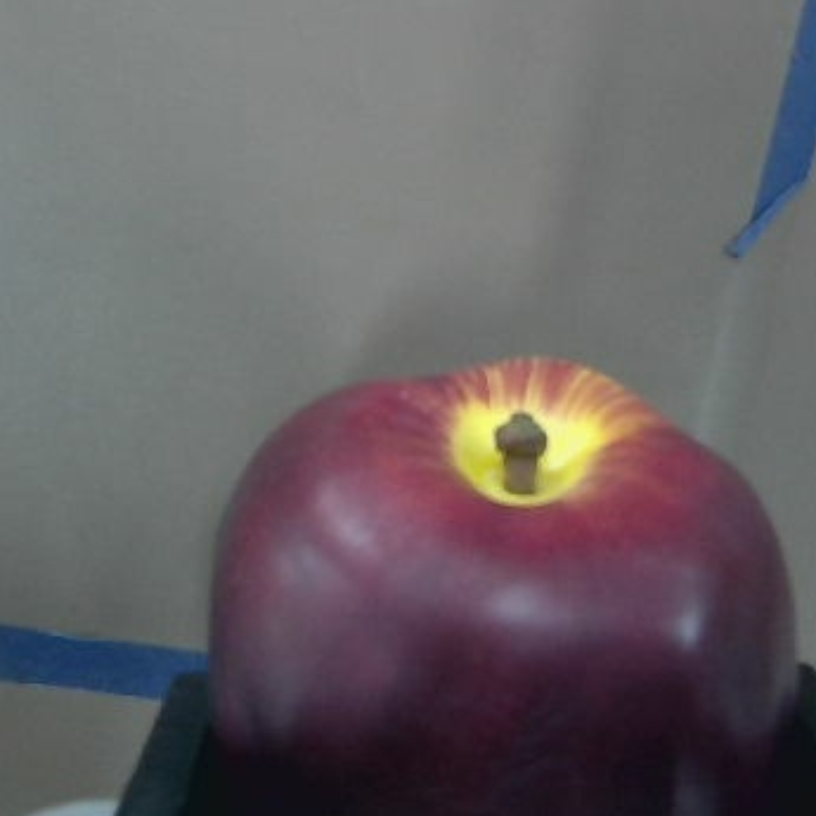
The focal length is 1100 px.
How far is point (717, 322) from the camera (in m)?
0.218
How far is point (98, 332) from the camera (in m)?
0.195
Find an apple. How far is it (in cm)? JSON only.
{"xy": [504, 656], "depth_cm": 12.8}
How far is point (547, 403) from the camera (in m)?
0.160
